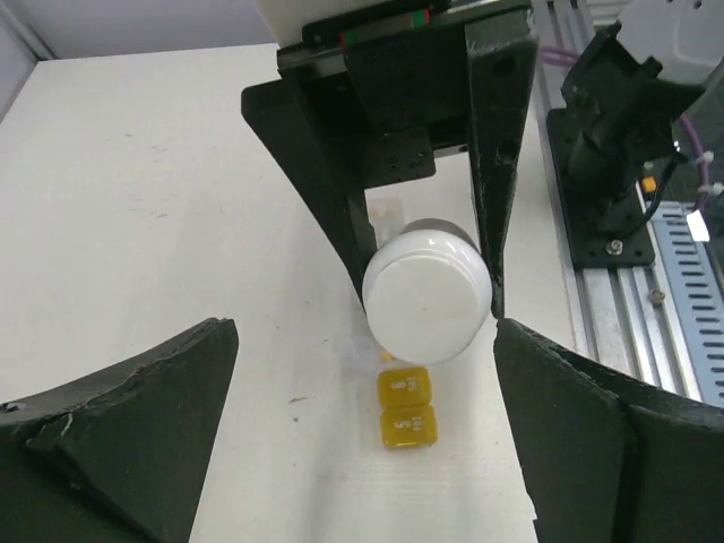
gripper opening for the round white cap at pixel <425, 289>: 4.8 centimeters
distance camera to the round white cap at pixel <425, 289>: 16.3 centimeters
